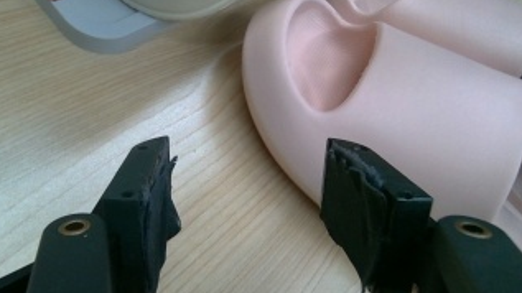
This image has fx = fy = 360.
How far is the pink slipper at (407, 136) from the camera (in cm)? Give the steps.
Actual size ≈ 13.0 cm
Endpoints: (244, 68), (513, 180)
Size in the image = √((513 - 244)² + (180 - 68)²) = 291 px
Distance from the camera = focal length × actual size / size in the image = 360 × 13.0 / 291 = 16.1 cm
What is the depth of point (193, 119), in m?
0.190
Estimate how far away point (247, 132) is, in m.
0.201
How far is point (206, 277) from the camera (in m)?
0.165
